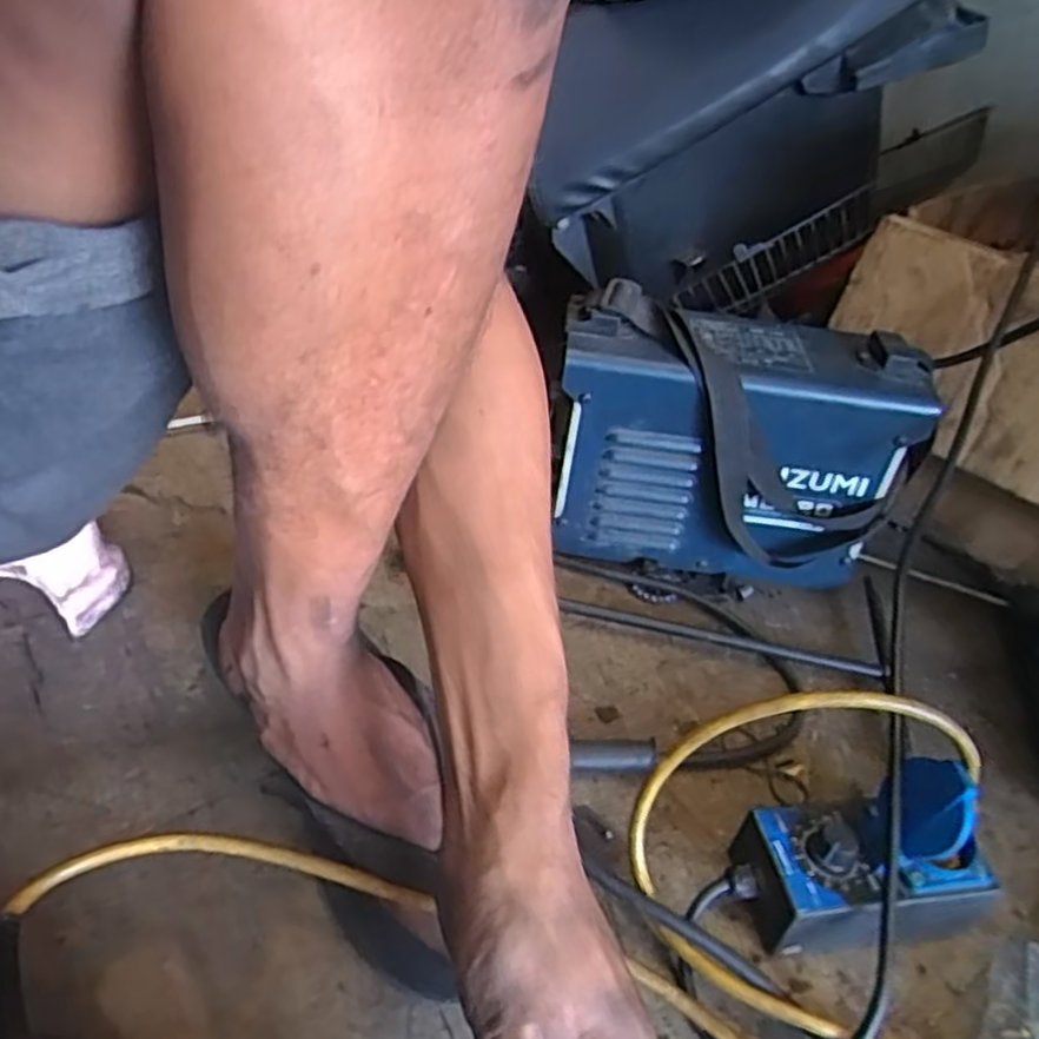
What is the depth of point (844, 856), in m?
0.381
